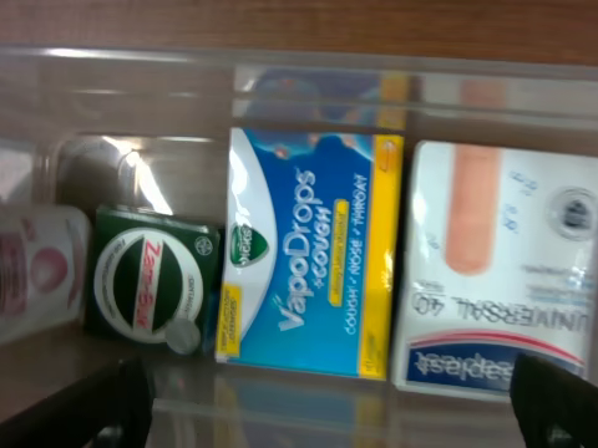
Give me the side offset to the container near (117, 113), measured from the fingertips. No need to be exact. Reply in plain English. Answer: Lining my fingers up with the container near (117, 113) takes a sideways move of 13 cm to the left.
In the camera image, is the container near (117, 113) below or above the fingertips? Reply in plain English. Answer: In the camera image, the container near (117, 113) is above the fingertips.
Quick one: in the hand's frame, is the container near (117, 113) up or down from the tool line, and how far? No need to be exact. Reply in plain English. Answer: The up/down offset of the container near (117, 113) from the tool axis, in the gripper's own frame, is 3 cm up.
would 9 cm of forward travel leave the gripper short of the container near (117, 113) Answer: Yes.
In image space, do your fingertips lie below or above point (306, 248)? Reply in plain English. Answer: In the shot, the fingertips are below point (306, 248).
